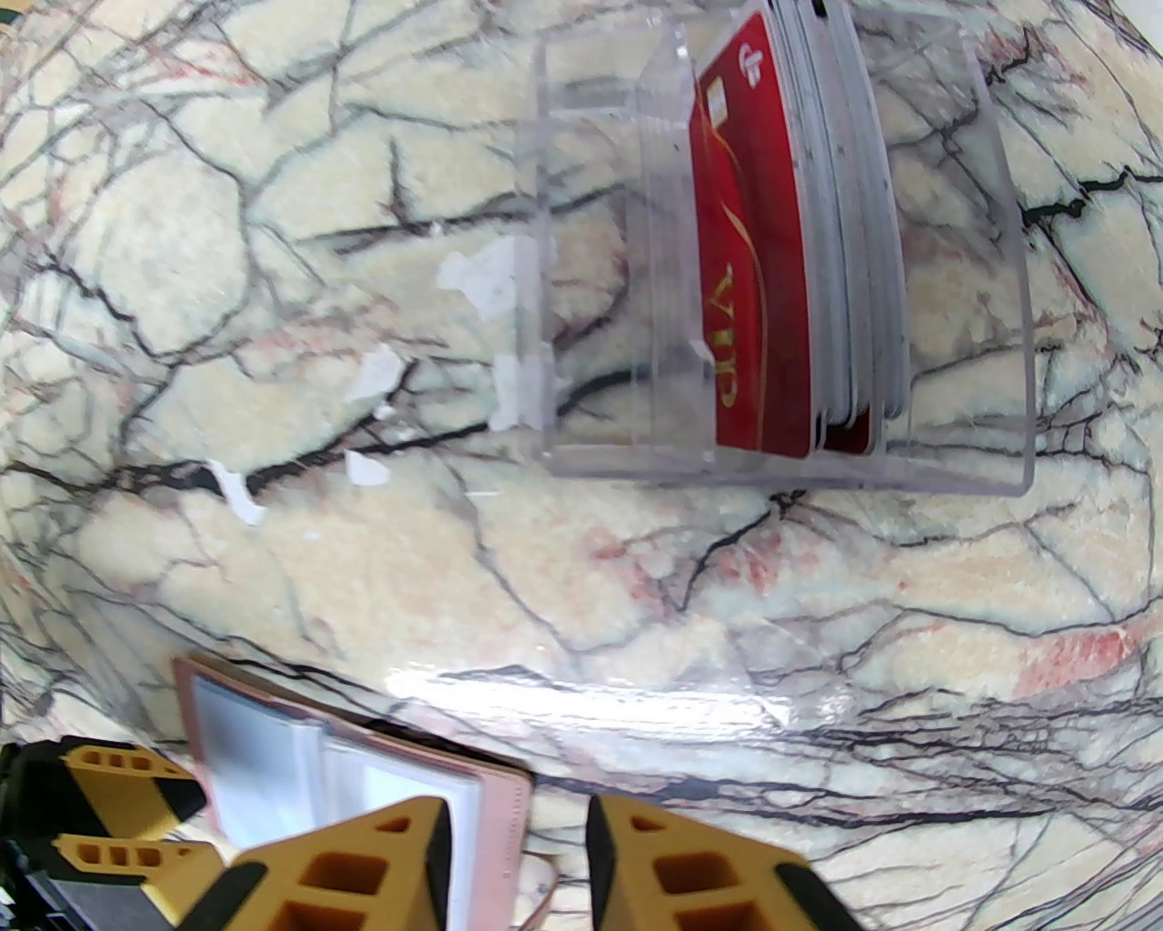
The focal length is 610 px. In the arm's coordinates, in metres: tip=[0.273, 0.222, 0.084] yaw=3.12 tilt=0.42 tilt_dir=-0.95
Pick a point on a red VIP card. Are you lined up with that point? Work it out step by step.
Red VIP card: pixel (757, 325)
Going straight down, the gripper lands at: (610, 599)
Gap right in the image ≈ 0.032 m
Gap up in the image ≈ 0.073 m
Image right, in the arm's axes = (cos(yaw), sin(yaw)) = (cos(3.12), sin(3.12)) = (-1.000, 0.022)
Image up, in the arm's axes = (-sin(yaw), cos(yaw)) = (-0.022, -1.000)
Move = gap right × image right + gap up × image up = 0.032 × (-1.000, 0.022) + 0.073 × (-0.022, -1.000) = (-0.034, -0.072) m
Target = tip + move = (0.273, 0.222) + (-0.034, -0.072) = (0.239, 0.150) m
Distance to move = √((-0.034)² + (-0.072)²) = 0.080 m
Lined up (within 0.02 m)? 0.080 ≥ 0.02, so no
